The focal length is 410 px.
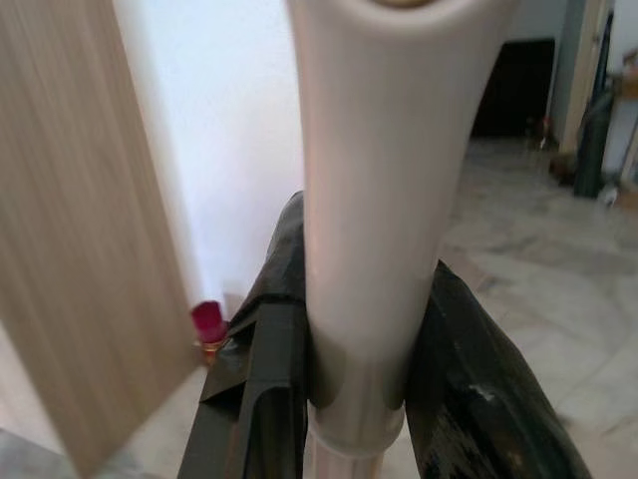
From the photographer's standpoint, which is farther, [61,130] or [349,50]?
[61,130]

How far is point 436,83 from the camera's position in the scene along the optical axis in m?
0.062

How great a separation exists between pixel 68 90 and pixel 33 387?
607 millimetres

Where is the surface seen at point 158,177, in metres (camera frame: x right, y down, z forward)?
(-0.426, -0.160, 1.045)

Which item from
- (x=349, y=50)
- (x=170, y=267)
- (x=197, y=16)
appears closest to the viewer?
(x=349, y=50)

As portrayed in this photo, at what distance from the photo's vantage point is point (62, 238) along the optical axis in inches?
33.33

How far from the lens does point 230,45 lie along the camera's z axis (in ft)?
2.675

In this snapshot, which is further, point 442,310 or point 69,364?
point 69,364

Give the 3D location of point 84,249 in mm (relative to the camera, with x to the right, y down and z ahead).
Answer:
(-523, 23, 886)

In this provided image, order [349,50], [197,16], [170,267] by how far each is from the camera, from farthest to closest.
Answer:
[170,267] > [197,16] > [349,50]

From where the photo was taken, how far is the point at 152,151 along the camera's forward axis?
1.014 metres

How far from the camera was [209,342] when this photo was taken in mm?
1029

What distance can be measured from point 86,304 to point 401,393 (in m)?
0.990

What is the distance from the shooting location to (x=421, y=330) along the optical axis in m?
0.069

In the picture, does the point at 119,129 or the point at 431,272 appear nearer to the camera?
the point at 431,272

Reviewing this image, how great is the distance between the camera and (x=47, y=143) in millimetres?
810

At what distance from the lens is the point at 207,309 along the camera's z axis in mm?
1025

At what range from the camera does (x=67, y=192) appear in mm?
847

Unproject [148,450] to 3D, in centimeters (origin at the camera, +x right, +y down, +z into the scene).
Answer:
(-43.7, 52.5, 100.9)

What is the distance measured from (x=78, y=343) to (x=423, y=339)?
3.331 ft

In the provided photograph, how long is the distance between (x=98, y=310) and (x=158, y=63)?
1.885 feet

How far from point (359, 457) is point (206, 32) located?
910 millimetres

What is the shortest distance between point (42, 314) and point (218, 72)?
61.5 centimetres
